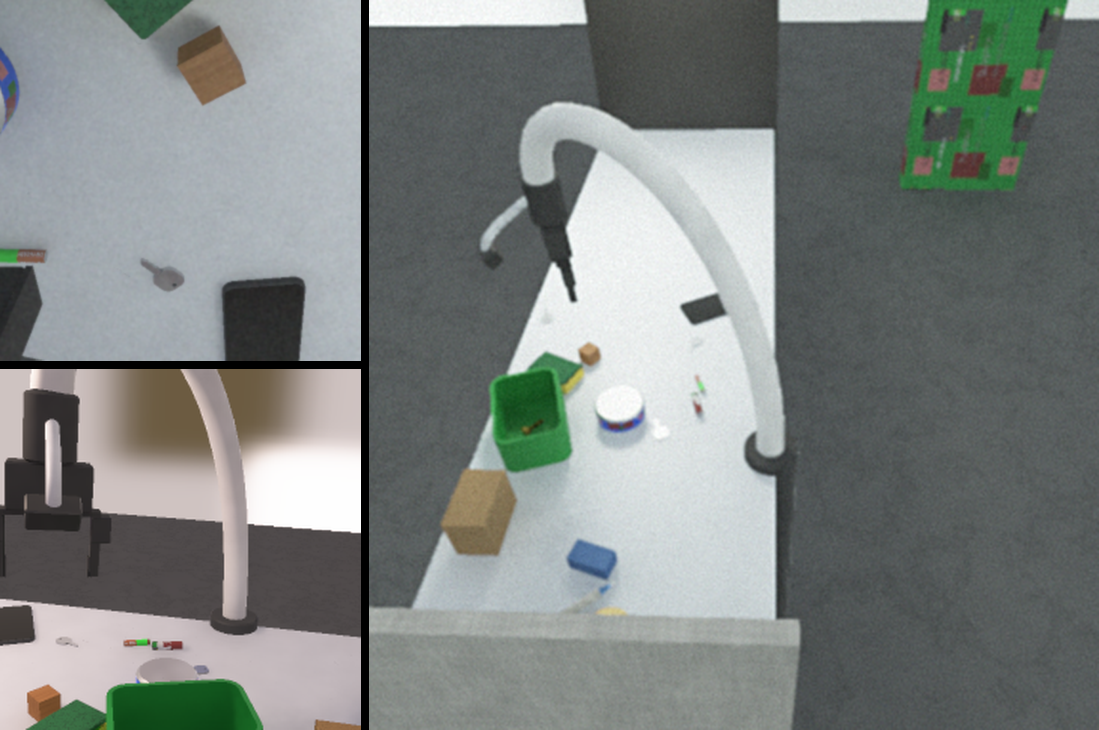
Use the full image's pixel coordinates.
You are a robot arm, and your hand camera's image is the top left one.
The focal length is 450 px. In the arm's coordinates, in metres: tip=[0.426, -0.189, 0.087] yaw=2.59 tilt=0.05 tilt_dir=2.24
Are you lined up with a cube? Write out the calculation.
Cube: at (210, 65)
Spot straight below the gripper: (198, 55)
Gap right in the image ≈ 0.007 m
Gap up in the image ≈ -0.006 m
Image right, in the arm's axes = (cos(yaw), sin(yaw)) = (cos(2.59), sin(2.59)) = (-0.852, 0.524)
Image up, in the arm's axes = (-sin(yaw), cos(yaw)) = (-0.524, -0.852)
Move = gap right × image right + gap up × image up = 0.007 × (-0.852, 0.524) + (-0.006) × (-0.524, -0.852) = (-0.003, 0.009) m
New position = tip + move = (0.426, -0.189) + (-0.003, 0.009) = (0.423, -0.180) m
Length of the move = √((-0.003)² + 0.009²) = 0.009 m
Lined up (within 0.02 m)? 0.009 < 0.02, so yes
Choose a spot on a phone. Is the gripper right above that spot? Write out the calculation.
Phone: at (263, 319)
Spot straight below the gripper: (198, 55)
Gap right in the image ≈ 0.057 m
Gap up in the image ≈ -0.264 m
Image right, in the arm's axes = (cos(yaw), sin(yaw)) = (cos(2.59), sin(2.59)) = (-0.852, 0.524)
Image up, in the arm's axes = (-sin(yaw), cos(yaw)) = (-0.524, -0.852)
Move = gap right × image right + gap up × image up = 0.057 × (-0.852, 0.524) + (-0.264) × (-0.524, -0.852) = (0.090, 0.255) m
New position = tip + move = (0.426, -0.189) + (0.090, 0.255) = (0.516, 0.066) m
Length of the move = √(0.090² + 0.255²) = 0.270 m
Lined up (within 0.02 m)? 0.270 ≥ 0.02, so no
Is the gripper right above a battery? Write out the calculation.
Battery: at (17, 256)
Spot straight below the gripper: (198, 55)
Gap right in the image ≈ -0.143 m
Gap up in the image ≈ -0.172 m
Image right, in the arm's axes = (cos(yaw), sin(yaw)) = (cos(2.59), sin(2.59)) = (-0.852, 0.524)
Image up, in the arm's axes = (-sin(yaw), cos(yaw)) = (-0.524, -0.852)
Move = gap right × image right + gap up × image up = -0.143 × (-0.852, 0.524) + (-0.172) × (-0.524, -0.852) = (0.212, 0.072) m
New position = tip + move = (0.426, -0.189) + (0.212, 0.072) = (0.638, -0.117) m
Length of the move = √(0.212² + 0.072²) = 0.224 m
Lined up (within 0.02 m)? 0.224 ≥ 0.02, so no
